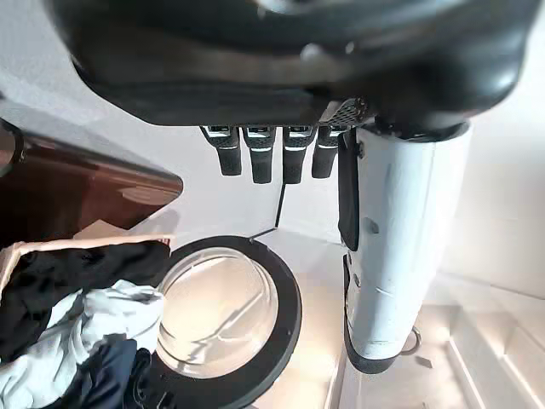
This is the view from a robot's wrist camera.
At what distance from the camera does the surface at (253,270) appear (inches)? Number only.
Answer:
25.5
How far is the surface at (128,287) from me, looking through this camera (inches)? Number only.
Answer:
16.1
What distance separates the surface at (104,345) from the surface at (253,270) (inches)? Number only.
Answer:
13.6
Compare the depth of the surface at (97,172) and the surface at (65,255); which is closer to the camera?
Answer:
surface at (65,255)
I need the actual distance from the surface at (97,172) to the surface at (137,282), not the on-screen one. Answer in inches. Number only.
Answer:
6.9
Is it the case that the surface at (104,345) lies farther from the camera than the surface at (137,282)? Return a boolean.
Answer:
false
